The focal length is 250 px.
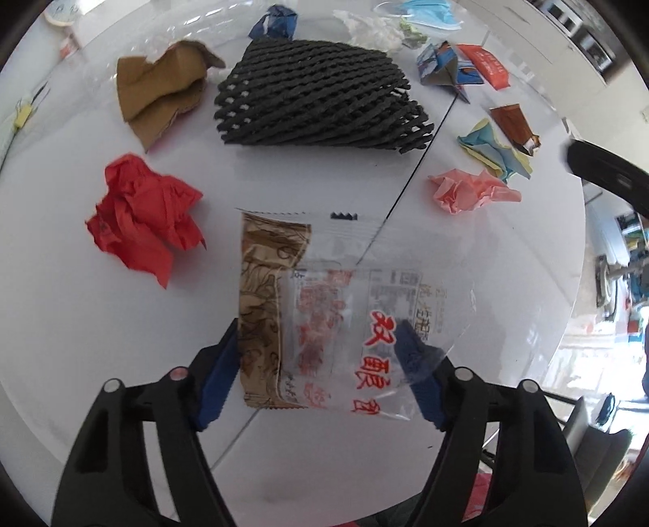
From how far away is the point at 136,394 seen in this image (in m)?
0.061

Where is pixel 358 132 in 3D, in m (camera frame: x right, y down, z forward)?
(0.022, -0.073, 0.125)

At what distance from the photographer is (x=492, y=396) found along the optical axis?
6.1cm

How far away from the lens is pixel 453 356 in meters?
0.128

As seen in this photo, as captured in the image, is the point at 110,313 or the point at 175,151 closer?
the point at 110,313

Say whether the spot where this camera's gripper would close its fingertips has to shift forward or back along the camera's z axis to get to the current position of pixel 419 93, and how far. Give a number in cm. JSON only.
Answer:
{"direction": "forward", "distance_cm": 3.4}

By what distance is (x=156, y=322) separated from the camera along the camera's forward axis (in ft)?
0.372

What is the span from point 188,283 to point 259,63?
0.453ft

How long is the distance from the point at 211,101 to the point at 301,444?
9.01 inches

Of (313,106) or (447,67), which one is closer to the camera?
(313,106)

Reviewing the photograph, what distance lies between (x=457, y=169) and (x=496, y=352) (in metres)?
0.123

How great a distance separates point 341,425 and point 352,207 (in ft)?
0.396

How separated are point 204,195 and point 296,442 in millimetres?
148

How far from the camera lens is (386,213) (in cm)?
13.8

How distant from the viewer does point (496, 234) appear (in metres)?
0.146

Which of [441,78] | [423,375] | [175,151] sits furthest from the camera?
[441,78]

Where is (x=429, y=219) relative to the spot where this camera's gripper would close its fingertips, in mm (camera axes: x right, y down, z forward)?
(67, -62, 11)

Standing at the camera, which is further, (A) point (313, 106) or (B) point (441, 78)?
(B) point (441, 78)

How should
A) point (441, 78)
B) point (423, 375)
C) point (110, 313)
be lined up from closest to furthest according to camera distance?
point (423, 375) < point (110, 313) < point (441, 78)

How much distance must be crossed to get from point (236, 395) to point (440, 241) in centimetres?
14.5

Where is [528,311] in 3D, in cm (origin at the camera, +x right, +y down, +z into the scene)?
(16.1, 3.7, 14.0)

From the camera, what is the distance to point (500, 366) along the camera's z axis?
0.130 metres

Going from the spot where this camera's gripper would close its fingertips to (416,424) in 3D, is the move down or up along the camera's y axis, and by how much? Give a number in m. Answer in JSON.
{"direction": "down", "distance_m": 0.061}

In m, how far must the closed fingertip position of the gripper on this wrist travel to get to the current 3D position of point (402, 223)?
0.075

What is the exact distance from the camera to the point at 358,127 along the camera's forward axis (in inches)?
4.83

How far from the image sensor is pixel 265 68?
0.113 m

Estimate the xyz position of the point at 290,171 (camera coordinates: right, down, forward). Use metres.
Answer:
(-0.017, -0.053, 0.137)
